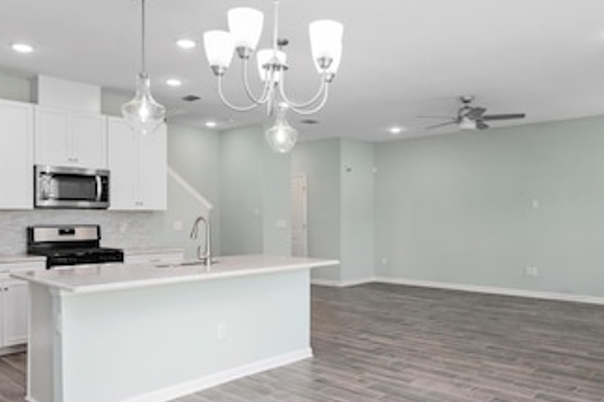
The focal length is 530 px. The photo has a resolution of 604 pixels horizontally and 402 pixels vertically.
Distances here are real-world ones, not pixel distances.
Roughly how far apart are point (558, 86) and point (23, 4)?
17.2ft

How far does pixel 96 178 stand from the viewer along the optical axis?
5887 mm

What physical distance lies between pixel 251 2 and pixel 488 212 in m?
6.18

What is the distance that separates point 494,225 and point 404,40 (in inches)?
197

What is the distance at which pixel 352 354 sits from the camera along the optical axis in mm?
4909

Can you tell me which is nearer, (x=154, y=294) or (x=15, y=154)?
(x=154, y=294)

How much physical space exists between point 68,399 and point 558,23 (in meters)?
4.30

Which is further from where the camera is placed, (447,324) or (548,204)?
(548,204)

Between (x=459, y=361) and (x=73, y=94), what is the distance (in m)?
4.83

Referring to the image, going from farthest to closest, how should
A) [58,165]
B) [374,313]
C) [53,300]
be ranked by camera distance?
[374,313] > [58,165] > [53,300]

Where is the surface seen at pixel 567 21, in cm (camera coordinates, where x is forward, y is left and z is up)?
(395, -199, 133)

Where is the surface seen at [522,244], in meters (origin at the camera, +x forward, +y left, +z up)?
(8.22, -3.52, -0.70)

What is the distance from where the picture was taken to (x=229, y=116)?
773 centimetres

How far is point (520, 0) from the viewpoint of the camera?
11.8ft

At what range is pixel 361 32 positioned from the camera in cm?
428

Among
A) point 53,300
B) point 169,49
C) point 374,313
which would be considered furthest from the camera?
point 374,313

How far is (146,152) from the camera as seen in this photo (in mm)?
6381

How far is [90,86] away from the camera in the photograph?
19.9 feet

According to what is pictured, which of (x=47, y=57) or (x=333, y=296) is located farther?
(x=333, y=296)

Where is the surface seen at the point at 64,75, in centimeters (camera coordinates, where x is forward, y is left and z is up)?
(569, 245, 128)

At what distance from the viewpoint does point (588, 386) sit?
154 inches

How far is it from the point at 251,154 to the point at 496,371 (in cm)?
546

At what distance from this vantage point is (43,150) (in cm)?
555
